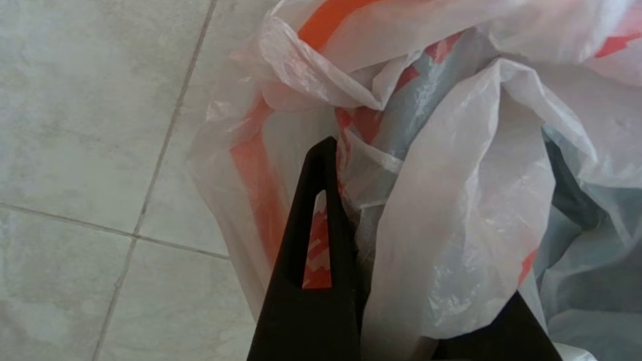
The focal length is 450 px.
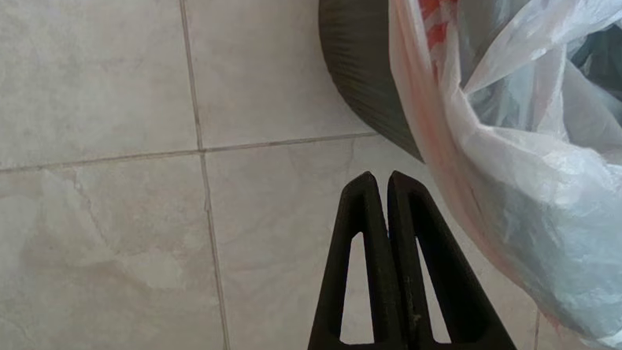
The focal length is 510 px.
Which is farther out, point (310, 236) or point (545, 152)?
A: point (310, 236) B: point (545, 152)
A
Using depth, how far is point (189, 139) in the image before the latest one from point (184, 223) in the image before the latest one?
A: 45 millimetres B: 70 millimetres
B
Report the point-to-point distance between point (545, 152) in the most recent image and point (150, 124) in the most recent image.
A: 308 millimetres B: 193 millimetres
A
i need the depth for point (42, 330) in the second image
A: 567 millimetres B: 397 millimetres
B
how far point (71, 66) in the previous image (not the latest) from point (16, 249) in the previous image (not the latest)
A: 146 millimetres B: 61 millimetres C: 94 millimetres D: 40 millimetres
A
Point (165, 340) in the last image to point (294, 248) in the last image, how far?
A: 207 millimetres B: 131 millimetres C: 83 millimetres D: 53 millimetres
B
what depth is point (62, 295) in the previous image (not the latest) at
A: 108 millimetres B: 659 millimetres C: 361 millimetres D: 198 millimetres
C
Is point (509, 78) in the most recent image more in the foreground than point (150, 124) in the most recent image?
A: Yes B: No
A
